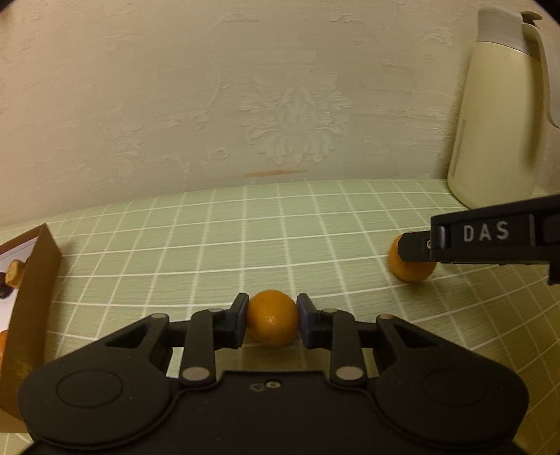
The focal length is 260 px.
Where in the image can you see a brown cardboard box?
(31, 298)

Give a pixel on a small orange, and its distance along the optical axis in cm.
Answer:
(272,320), 12.4 cm

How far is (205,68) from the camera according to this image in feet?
0.78

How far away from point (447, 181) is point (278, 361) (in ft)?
1.10

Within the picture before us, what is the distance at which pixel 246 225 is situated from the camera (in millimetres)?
245

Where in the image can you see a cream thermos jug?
[500,115]

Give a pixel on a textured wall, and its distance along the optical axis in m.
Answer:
(245, 87), 0.258 m

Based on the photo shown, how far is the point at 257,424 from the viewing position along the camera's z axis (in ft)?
0.15

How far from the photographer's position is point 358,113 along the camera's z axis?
28.2 centimetres

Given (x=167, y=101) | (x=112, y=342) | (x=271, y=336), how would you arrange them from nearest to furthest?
1. (x=112, y=342)
2. (x=271, y=336)
3. (x=167, y=101)

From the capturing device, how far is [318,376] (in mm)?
61

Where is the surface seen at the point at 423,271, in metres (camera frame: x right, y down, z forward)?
(0.105, 0.024, 0.163)

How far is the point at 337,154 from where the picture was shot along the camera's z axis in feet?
1.03

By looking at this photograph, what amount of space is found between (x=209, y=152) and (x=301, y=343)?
24.7 cm

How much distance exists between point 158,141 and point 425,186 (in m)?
0.34

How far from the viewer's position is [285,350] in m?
0.14

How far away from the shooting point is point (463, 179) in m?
0.25

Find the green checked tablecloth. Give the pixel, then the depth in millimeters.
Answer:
(245, 238), 230 millimeters

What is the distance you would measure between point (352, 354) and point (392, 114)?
1.023 feet

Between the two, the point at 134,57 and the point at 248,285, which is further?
the point at 134,57

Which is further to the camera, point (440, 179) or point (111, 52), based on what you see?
point (440, 179)

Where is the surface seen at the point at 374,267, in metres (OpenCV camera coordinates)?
(0.078, 0.024, 0.194)
